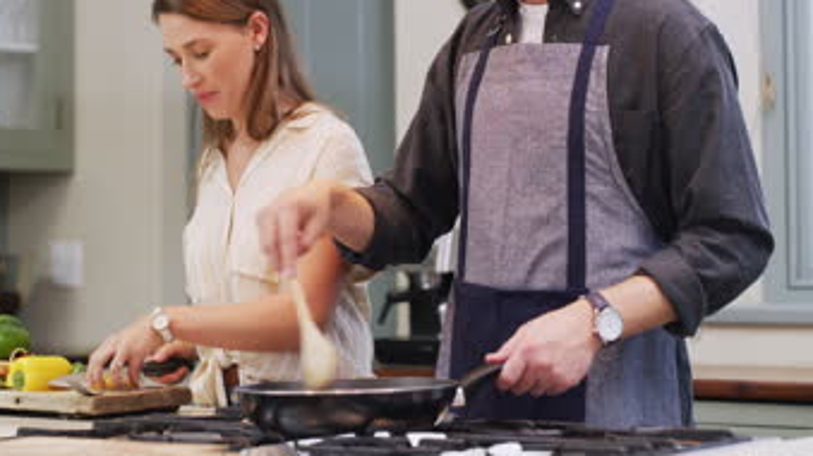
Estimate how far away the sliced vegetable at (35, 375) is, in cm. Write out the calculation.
Opposite edges: (7, 370), (72, 372)
Actual span ≈ 9.5 cm
Apparent span = √((72 - 7)² + (372 - 370)²) = 65 px
Focal length ≈ 1550 px
Distance = focal length × actual span / apparent span = 1550 × 9.5 / 65 = 226.5 cm
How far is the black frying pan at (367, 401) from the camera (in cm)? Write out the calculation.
Opposite edges: (236, 393), (497, 373)
Actual span ≈ 26.3 cm
Apparent span = √((497 - 236)² + (393 - 373)²) = 262 px
Distance = focal length × actual span / apparent span = 1550 × 26.3 / 262 = 155.6 cm
